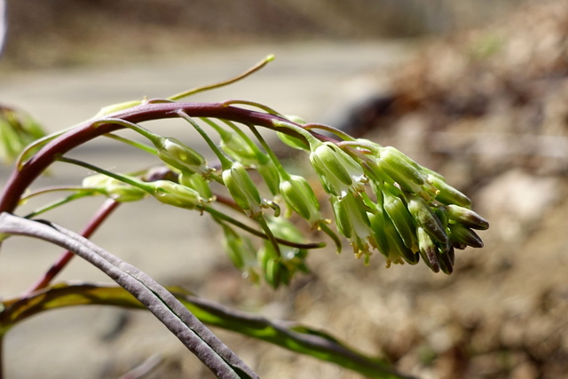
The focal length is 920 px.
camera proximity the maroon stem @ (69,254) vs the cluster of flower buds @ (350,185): cluster of flower buds
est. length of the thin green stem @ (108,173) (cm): 1.2
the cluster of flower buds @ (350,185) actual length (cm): 4.4
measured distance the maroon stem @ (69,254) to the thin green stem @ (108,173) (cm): 2.1
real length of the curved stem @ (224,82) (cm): 1.4
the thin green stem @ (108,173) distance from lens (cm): 10.5
